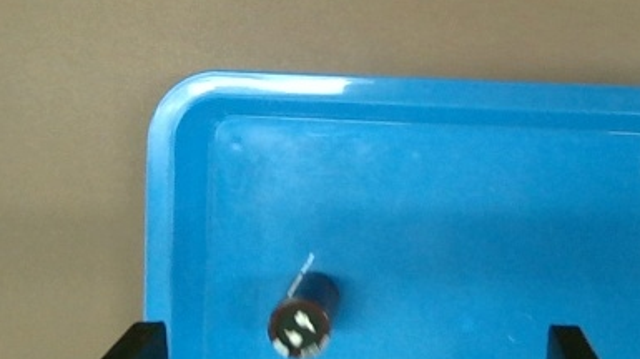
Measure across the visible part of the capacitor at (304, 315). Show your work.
Physical size ≈ 2.8 cm
Edge pixels: (275, 308), (332, 322)
Apparent size = √((332 - 275)² + (322 - 308)²) = 59 px
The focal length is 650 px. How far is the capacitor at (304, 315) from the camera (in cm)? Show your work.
Depth = focal length · physical size / apparent size = 650 · 2.8 / 59 = 30.8 cm
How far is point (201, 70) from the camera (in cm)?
35.1
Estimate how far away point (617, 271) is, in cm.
34.9
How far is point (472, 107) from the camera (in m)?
0.315
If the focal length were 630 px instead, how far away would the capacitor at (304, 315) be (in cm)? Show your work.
Depth = focal length · physical size / apparent size = 630 · 2.8 / 59 = 29.9 cm
